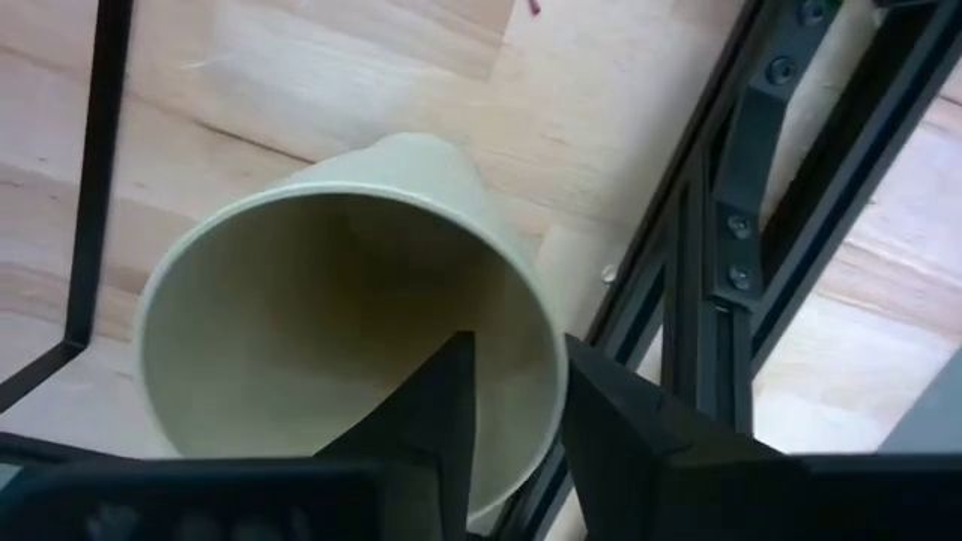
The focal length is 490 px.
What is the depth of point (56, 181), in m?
0.198
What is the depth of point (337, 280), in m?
0.168
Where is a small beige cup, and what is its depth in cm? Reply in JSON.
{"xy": [331, 302], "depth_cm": 15.8}
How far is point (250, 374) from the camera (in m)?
0.112
